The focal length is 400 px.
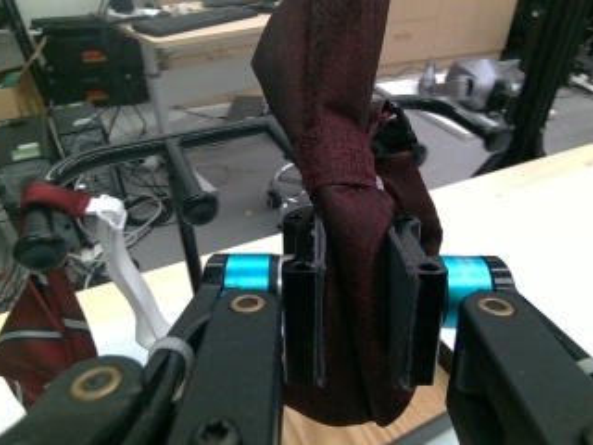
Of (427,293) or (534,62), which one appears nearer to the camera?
(427,293)

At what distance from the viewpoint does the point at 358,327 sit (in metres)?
0.09

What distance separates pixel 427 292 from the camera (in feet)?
0.24

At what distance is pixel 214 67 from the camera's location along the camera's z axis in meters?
1.73

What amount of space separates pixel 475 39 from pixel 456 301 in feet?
12.25

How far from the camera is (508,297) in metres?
0.07

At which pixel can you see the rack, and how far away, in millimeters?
(186, 175), 143 millimeters

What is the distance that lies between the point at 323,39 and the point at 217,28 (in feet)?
4.50

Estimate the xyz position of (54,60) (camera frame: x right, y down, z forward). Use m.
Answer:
(-1.331, -0.894, 2.226)

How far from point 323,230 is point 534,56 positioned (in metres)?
1.46

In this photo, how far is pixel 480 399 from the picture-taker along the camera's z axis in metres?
0.07

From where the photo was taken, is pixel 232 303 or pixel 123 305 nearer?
pixel 232 303

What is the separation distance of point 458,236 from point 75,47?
2.50m

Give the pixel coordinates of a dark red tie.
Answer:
(334,139)

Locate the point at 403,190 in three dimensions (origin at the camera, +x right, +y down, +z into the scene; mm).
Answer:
(32, -10, 119)

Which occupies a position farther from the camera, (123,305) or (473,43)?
(473,43)

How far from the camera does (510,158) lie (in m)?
1.40

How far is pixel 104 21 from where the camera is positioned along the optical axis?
1.33 m

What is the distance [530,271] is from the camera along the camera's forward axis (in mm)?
368
